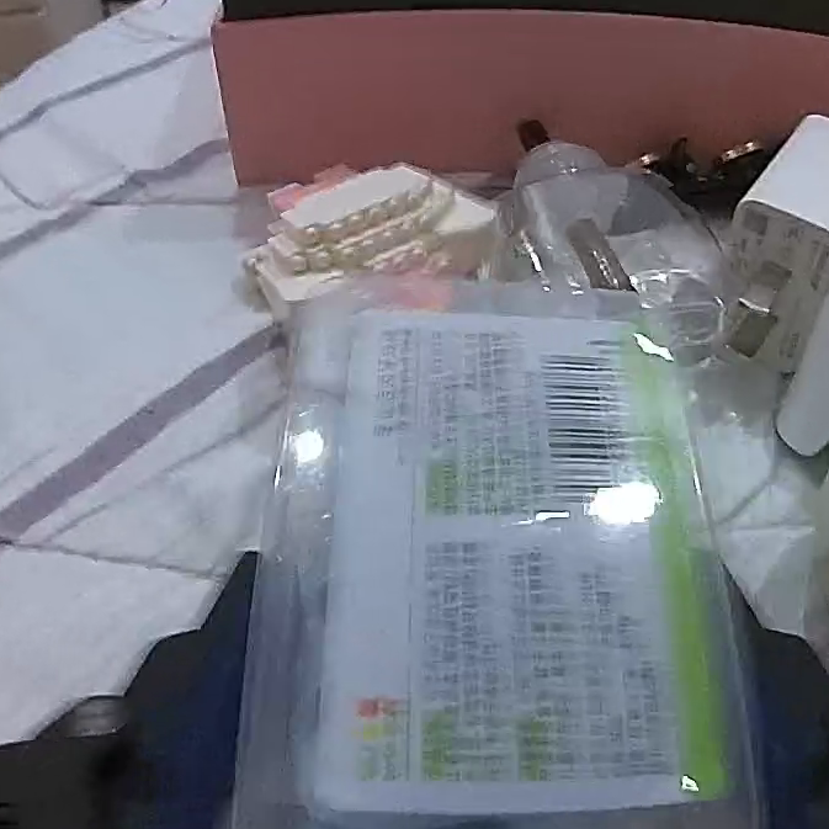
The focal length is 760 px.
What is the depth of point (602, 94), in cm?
17.7
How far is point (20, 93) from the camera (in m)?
0.218
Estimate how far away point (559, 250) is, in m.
0.157
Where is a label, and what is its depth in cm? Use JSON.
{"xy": [515, 651], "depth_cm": 8.3}
